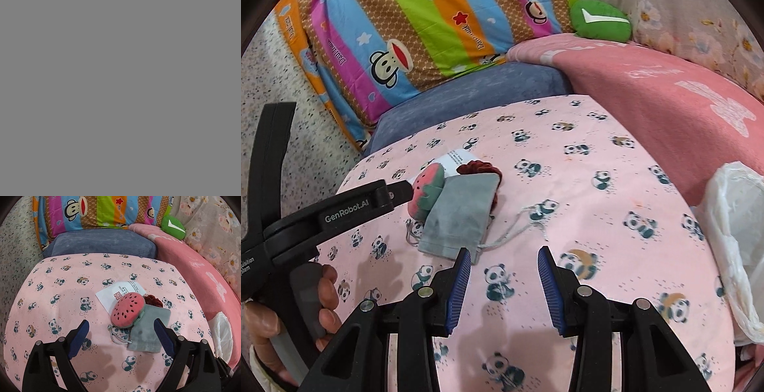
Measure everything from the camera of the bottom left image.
Q: closer to camera: the panda-print pink cloth near (x=60, y=289) or the green cushion near (x=173, y=227)? Return JSON.
A: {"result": "panda-print pink cloth"}
Q: Distance between the blue cushion near (x=99, y=241) and the dark red scrunchie near (x=153, y=299) please
(in millimeters) Return JSON.
A: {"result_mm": 443}
Q: Quick one: depth of the grey drawstring pouch near (x=149, y=328) in millimeters? Return JSON.
A: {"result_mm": 158}
Q: How long is the watermelon plush near (x=128, y=309) in actual size in millimeters? Return JSON.
A: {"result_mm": 74}
